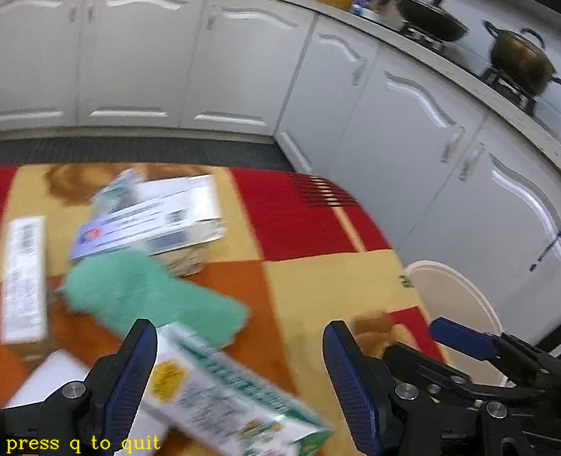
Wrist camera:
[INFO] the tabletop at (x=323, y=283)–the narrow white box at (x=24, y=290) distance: 0.260 metres
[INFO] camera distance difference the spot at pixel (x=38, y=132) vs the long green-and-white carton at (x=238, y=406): 0.926 metres
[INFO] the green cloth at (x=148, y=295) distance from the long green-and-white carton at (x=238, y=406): 0.095 metres
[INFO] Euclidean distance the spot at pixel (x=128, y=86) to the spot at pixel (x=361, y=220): 1.153 metres
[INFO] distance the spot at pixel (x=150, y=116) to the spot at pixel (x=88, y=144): 0.290 metres
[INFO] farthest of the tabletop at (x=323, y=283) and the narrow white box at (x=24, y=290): the tabletop
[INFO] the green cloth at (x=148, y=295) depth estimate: 0.202 metres
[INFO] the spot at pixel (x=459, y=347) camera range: 0.212 metres
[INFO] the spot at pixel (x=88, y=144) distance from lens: 1.177 metres
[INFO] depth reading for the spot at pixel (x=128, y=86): 1.141 metres
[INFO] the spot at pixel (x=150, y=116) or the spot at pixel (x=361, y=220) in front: the spot at pixel (x=361, y=220)
